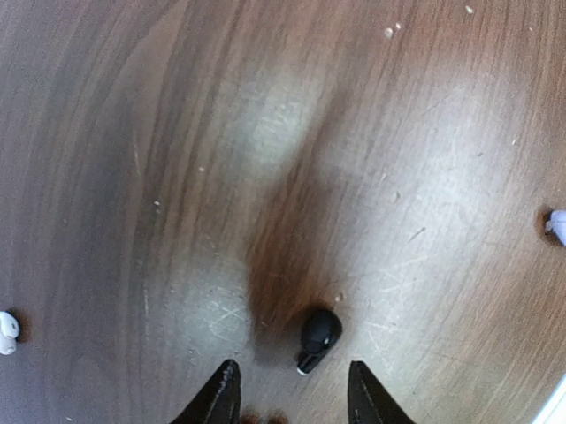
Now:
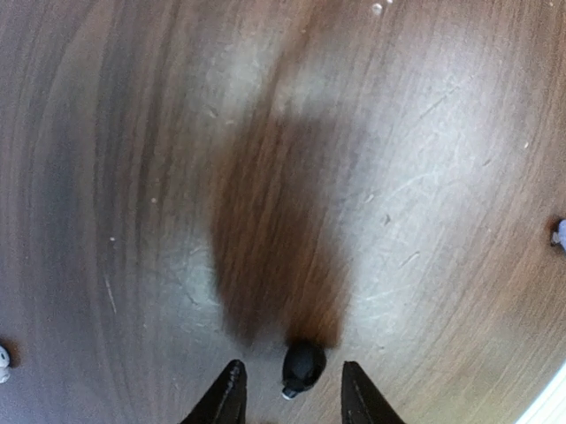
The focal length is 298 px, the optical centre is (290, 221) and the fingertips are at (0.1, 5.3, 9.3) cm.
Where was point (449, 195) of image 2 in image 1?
[449, 179]
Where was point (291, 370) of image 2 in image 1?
[309, 339]
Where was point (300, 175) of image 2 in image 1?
[327, 155]
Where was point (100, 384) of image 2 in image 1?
[110, 359]
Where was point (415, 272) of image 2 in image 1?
[422, 247]
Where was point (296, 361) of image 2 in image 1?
[315, 328]
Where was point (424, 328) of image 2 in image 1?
[432, 305]
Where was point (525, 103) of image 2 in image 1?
[510, 107]
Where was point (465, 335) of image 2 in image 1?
[471, 318]
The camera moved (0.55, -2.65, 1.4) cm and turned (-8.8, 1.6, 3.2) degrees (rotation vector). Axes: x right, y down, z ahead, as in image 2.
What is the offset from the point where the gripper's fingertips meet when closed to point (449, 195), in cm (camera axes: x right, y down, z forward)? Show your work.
Same point in image 1: (449, 179)
Lens distortion: noticeable, but triangulation still works here
With the camera's turn undone = (449, 179) rotated by (8.8, -1.6, -3.2) degrees = (440, 123)
Parallax in y = 123 - 195 = -72 px
Pixels from centre = 123 - 221 = -98 px
Depth = (focal length * move down - pixels from centre * move ahead) / parallax = (298 * (-2.65) - (-98) * 1.4) / (-72) = (-789.7 - (-137.2)) / (-72) = -652.5 / (-72) = 9.1 cm
Right of the camera: about 5.4 cm
Down from the camera: about -0.9 cm
From the fingertips = (right, down, depth) - fingertips = (5.4, -0.9, 9.1) - (0.1, 5.3, 9.3) = (5.3, -6.2, -0.2) cm
Between the fingers? no
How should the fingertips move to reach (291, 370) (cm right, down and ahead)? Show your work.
Same point in image 1: (309, 339)
Lens distortion: too large to triangulate
Depth: about 9.6 cm
Right of the camera: about 0.0 cm
Down from the camera: about 5.3 cm
From the fingertips = (right, down, depth) - fingertips = (0.0, 5.3, 9.6) - (0.1, 5.3, 9.3) = (-0.1, 0.0, 0.3) cm
Between the fingers? yes
